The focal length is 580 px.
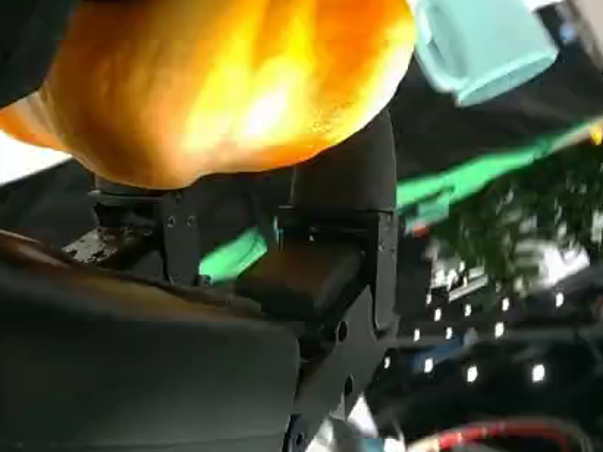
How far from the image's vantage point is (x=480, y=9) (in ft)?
1.298

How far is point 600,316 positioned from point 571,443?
993mm

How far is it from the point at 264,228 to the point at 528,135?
500mm

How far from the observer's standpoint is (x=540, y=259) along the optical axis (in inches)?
145.45

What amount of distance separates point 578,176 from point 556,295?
4.248 feet

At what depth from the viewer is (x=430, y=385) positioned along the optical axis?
4959 mm

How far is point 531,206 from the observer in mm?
3559

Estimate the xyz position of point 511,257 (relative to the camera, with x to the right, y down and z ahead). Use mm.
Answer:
(1378, 205, 3778)

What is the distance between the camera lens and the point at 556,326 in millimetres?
4377

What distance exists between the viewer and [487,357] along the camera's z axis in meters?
4.683

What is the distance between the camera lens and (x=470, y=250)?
3901 mm

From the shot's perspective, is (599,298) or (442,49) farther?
(599,298)

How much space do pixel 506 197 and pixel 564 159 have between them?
42.2 centimetres

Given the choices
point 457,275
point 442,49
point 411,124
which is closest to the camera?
point 442,49

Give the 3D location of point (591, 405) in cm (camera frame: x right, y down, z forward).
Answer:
(214.3, 132.6, 428.1)

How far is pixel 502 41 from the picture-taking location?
393 mm
